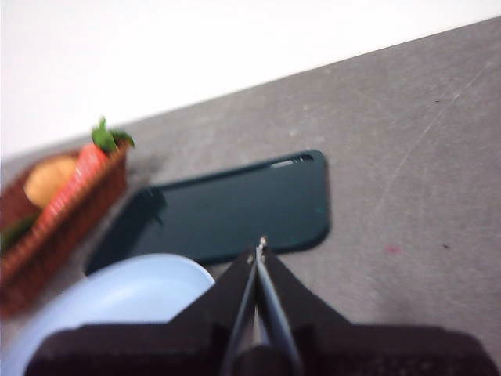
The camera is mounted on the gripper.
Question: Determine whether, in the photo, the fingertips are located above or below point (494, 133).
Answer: below

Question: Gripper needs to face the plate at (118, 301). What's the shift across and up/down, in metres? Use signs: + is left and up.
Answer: (0.130, -0.147)

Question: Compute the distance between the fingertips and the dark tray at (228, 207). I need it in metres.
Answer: 0.275

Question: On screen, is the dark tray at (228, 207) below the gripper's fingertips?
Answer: no

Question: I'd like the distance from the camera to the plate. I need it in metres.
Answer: 0.331

